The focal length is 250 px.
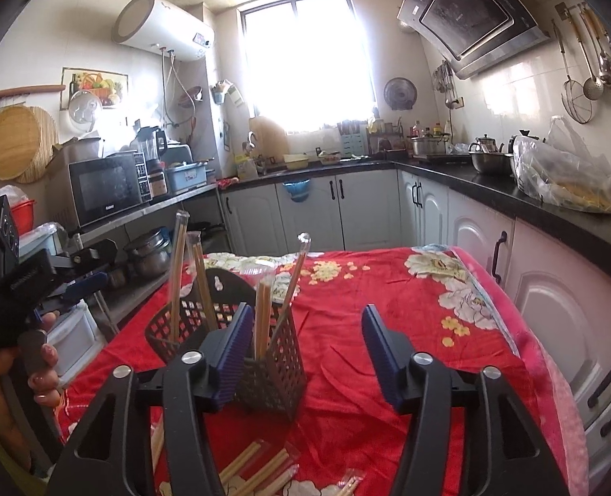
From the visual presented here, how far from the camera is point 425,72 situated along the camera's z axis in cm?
158.2

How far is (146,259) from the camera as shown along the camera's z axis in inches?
41.11

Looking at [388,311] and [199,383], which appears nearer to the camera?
[199,383]

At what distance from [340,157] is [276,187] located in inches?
26.34

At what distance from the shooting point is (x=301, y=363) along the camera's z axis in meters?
0.272

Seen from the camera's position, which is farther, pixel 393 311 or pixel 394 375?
pixel 393 311

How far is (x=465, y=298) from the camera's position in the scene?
36.0 centimetres

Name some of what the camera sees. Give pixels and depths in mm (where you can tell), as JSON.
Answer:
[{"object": "microwave", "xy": [107, 188], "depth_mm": 792}, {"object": "holder", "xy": [272, 376], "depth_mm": 202}, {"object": "black counter", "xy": [471, 176]}, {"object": "plastic bag", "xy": [564, 180]}]

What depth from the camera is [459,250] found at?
0.546 meters

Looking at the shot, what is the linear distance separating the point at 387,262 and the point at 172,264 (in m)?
0.425

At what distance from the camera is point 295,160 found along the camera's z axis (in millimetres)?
1884

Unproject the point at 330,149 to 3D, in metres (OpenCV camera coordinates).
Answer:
(0.213, -0.849, 2.020)

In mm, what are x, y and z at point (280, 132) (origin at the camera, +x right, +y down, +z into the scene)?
(-223, -1025, 2041)

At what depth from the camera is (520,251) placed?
35.9cm

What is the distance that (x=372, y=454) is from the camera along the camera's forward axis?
172 millimetres

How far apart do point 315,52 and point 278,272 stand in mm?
2261

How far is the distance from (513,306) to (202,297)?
48.1cm
